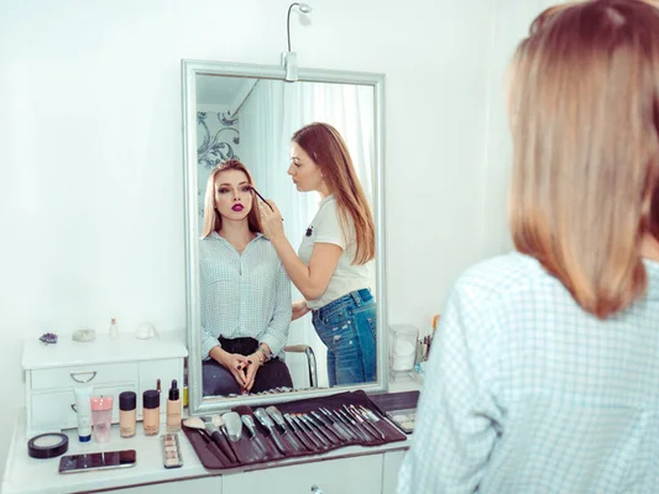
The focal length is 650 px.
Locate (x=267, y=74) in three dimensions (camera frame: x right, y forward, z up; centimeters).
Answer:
(-15, 160, 43)

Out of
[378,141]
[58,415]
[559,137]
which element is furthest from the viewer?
[378,141]

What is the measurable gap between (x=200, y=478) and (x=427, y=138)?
1093mm

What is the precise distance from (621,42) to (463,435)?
0.43 metres

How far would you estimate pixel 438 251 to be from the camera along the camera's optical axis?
1901 millimetres

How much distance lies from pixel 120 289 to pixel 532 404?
1165 mm

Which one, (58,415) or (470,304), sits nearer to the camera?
(470,304)

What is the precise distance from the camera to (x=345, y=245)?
1.69m

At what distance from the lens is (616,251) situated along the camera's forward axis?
0.63 meters

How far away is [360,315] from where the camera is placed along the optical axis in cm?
172

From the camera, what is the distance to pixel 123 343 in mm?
1518

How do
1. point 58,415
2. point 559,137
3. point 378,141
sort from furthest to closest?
1. point 378,141
2. point 58,415
3. point 559,137

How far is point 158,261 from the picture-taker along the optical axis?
5.29ft

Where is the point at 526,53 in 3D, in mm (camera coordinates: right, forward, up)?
(208, 687, 205)

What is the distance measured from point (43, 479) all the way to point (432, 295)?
112 centimetres

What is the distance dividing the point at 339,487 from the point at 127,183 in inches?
34.0

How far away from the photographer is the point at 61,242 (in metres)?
1.53

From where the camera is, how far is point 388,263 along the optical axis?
72.5 inches

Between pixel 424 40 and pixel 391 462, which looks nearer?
pixel 391 462

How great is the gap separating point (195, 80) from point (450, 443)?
112 cm

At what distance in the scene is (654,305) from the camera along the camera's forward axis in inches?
27.2

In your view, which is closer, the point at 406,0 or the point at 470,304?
the point at 470,304

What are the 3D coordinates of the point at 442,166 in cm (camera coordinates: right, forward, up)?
(33, 188, 23)
